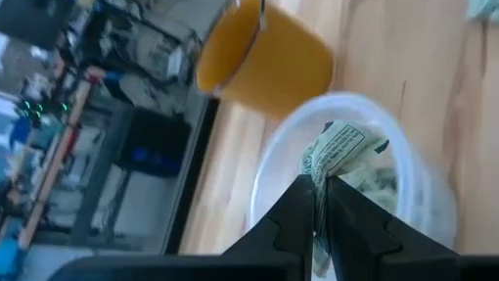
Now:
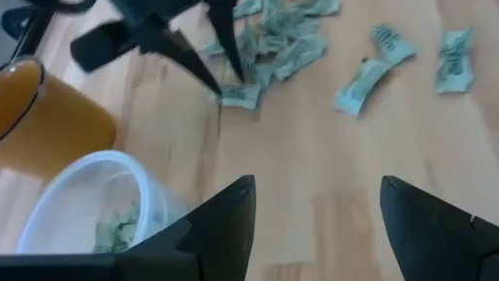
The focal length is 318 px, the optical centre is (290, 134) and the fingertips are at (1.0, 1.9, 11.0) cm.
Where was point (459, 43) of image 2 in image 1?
out of view
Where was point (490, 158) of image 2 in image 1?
out of view
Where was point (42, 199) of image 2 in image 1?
[274, 139]
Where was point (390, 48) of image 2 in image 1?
out of view
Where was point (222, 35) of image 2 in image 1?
out of view
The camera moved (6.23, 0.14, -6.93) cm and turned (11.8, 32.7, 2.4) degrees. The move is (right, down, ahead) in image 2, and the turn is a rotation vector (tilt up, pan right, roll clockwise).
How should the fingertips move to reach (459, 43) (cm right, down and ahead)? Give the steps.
Match in image 1: out of view, so can't triangulate
Depth ≈ 25.3 cm
Right of the camera ≈ 13.6 cm
Down from the camera ≈ -7.3 cm
From the fingertips = (right, down, depth) - fingertips = (13.6, -7.3, 25.3) - (1.0, 1.9, 11.0) = (12.6, -9.2, 14.3) cm
Between the fingers? no
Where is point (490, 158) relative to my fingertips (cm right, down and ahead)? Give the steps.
Match in image 1: out of view, so can't triangulate
Depth ≈ 21.9 cm
Right of the camera = (x - centre x) * depth / focal length = (490 - 290) * 21.9 / 318 = 13.8 cm
Down from the camera = (y - centre y) * depth / focal length = (158 - 134) * 21.9 / 318 = 1.7 cm
From the fingertips = (right, down, depth) - fingertips = (13.8, 1.7, 21.9) - (1.0, 1.9, 11.0) = (12.8, -0.2, 10.9) cm
Between the fingers? no
